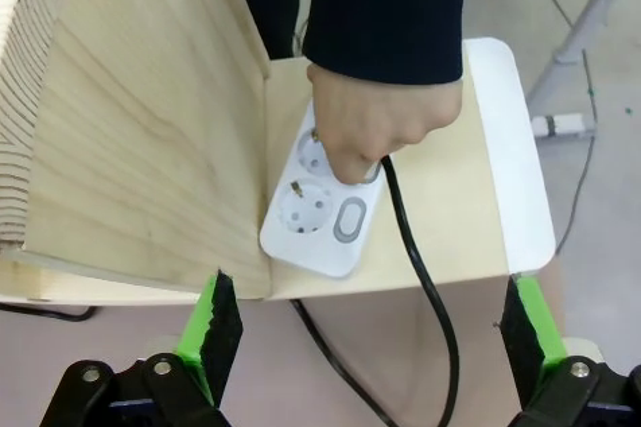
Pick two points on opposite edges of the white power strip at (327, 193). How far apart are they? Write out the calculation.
Real size ≈ 6.9 cm
Opposite edges: (281, 177), (373, 210)
Size in the image = √((373 - 281)² + (210 - 177)²) = 98 px
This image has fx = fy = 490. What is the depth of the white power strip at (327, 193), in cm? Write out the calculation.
Depth = focal length · real size / size in the image = 490 · 6.9 / 98 = 34.5 cm
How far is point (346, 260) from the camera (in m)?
0.318
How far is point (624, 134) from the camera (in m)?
1.350
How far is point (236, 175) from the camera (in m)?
0.293
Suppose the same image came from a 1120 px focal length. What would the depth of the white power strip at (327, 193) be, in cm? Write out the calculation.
Depth = focal length · real size / size in the image = 1120 · 6.9 / 98 = 78.9 cm
